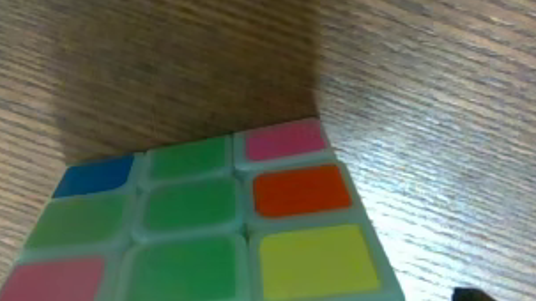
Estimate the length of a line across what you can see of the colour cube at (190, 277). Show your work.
Actual size ≈ 5.4 cm
Opposite edges: (9, 277), (395, 277)
Apparent size = 395 - 9 = 386 px
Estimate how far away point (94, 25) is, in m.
0.12
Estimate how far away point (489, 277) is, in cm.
13.3
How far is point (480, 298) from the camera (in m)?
0.09
